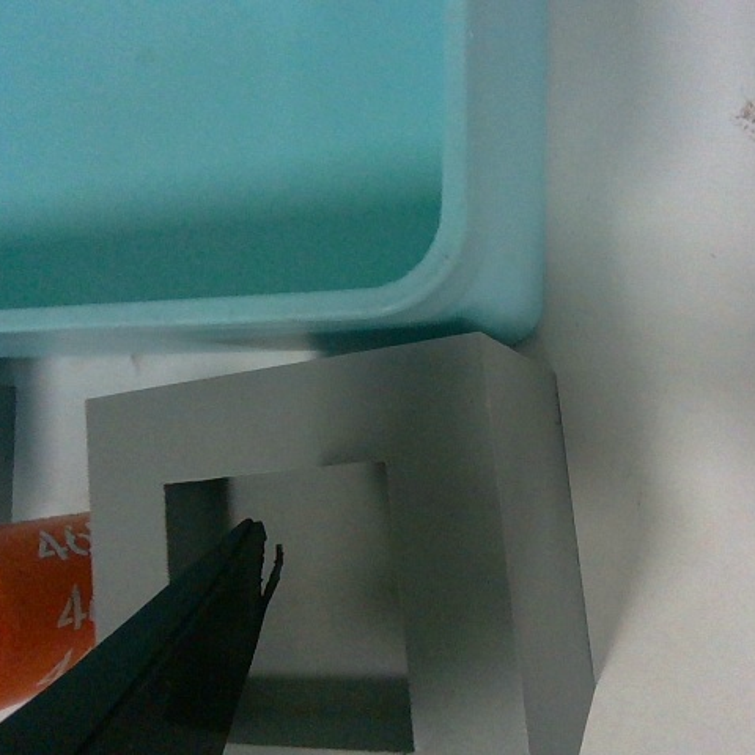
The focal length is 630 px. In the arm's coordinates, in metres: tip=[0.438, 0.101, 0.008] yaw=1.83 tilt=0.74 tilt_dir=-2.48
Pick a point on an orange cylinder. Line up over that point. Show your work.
Orange cylinder: pixel (18, 620)
Where the gripper would land: (500, 523)
Gap right in the image ≈ -0.116 m
Gap up in the image ≈ -0.027 m
Image right, in the arm's axes = (cos(yaw), sin(yaw)) = (cos(1.83), sin(1.83)) = (-0.256, 0.967)
Image up, in the arm's axes = (-sin(yaw), cos(yaw)) = (-0.967, -0.256)
Move = gap right × image right + gap up × image up = -0.116 × (-0.256, 0.967) + (-0.027) × (-0.967, -0.256) = (0.056, -0.105) m
New position = tip + move = (0.438, 0.101) + (0.056, -0.105) = (0.494, -0.004) m
Distance to move = √(0.056² + (-0.105)²) = 0.119 m
Lined up to begin with (within 0.02 m)? 0.119 ≥ 0.02, so no
